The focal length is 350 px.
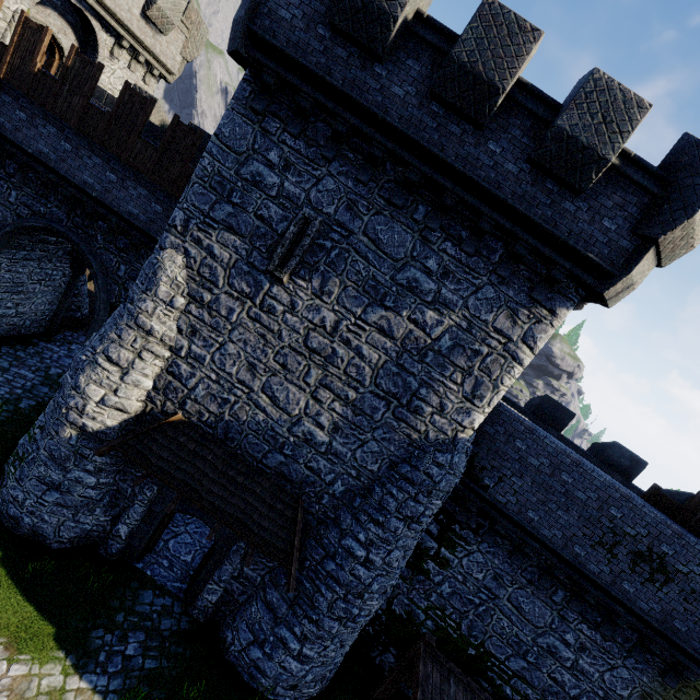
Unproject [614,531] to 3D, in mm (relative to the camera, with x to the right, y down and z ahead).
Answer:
(7382, 5059, 9781)

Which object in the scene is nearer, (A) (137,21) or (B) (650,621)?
(B) (650,621)

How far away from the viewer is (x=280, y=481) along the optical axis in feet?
32.6

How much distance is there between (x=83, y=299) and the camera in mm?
20656

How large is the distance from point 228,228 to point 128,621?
11043mm

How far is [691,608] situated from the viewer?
9414 millimetres

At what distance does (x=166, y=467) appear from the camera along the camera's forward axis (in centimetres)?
937

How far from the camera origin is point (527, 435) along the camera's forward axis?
1022 centimetres

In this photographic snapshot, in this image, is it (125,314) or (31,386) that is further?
(31,386)

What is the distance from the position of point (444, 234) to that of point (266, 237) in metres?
4.43

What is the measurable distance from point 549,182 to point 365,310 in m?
4.88

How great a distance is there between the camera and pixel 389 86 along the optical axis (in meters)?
7.61

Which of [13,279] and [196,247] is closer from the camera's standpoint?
[196,247]

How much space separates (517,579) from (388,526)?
17.1 ft

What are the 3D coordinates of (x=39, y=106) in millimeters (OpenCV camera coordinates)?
(-10507, -8246, 11859)

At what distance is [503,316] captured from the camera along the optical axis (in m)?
8.55

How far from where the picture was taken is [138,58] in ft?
52.6

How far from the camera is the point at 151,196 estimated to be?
11906mm

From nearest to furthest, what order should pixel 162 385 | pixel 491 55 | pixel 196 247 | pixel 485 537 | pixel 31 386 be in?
pixel 491 55 < pixel 196 247 < pixel 162 385 < pixel 485 537 < pixel 31 386

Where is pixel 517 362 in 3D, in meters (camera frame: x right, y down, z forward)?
(4.17, 0.31, 8.69)

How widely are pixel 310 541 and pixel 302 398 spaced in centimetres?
412

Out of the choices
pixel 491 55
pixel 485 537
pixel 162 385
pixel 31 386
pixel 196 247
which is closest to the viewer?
pixel 491 55

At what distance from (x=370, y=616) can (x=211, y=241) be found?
11.2 m
